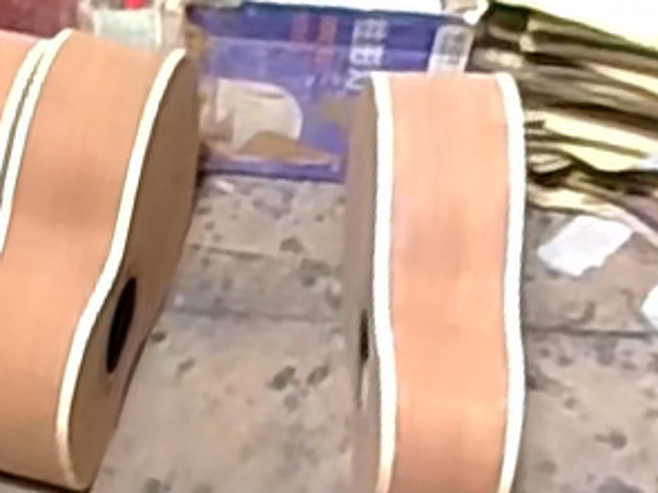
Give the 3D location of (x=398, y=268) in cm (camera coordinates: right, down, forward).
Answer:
(3.1, 1.1, 65.2)

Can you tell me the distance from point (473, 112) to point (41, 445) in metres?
0.268

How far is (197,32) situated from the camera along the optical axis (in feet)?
2.579

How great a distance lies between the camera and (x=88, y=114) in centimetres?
66.2

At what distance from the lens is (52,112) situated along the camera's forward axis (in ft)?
2.166

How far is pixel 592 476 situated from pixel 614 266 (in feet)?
0.506

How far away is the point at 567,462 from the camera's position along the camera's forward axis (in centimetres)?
75.2

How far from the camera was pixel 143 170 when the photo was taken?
2.172ft

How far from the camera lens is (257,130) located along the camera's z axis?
0.846 meters

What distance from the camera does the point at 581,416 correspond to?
0.773 meters

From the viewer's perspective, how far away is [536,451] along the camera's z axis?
2.476 feet

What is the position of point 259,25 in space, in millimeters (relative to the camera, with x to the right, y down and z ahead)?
(-41, -129, 784)

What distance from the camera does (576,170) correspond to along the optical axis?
860 mm

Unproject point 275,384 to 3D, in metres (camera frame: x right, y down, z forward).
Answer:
(-0.032, 0.080, 0.773)
